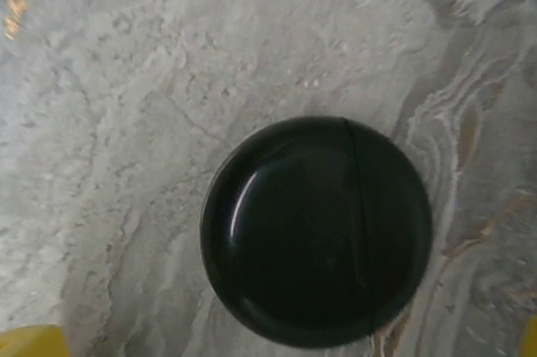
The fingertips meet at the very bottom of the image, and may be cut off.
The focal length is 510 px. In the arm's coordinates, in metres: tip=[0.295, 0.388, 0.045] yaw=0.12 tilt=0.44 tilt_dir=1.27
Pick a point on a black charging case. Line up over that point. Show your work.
Black charging case: pixel (314, 232)
Where the gripper would land: (284, 324)
Error right in the image ≈ 0.006 m
Error up in the image ≈ 0.019 m
Image right, in the arm's axes = (cos(yaw), sin(yaw)) = (cos(0.12), sin(0.12)) = (0.993, 0.120)
Image up, in the arm's axes = (-sin(yaw), cos(yaw)) = (-0.120, 0.993)
Move = error right * image right + error up * image up = 0.006 * (0.993, 0.120) + 0.019 * (-0.120, 0.993) = (0.004, 0.020) m
Target = tip + move = (0.295, 0.388) + (0.004, 0.020) = (0.299, 0.408) m
Length of the move = sqrt(0.004^2 + 0.020^2) = 0.02040 m
Already lined up (within 0.02 m)? 0.02040 >= 0.02, so no
